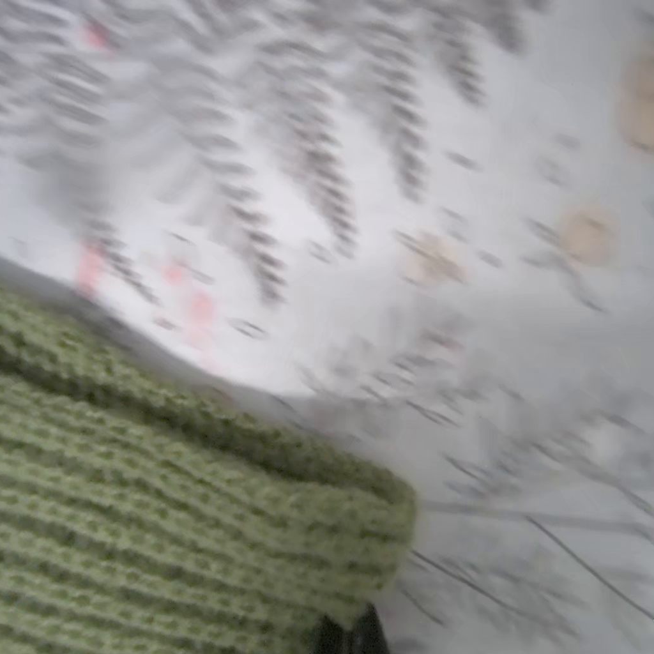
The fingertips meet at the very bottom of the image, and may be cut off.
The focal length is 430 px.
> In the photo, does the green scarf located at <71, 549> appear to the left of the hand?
Yep
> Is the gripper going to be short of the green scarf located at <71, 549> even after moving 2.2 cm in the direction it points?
Nope
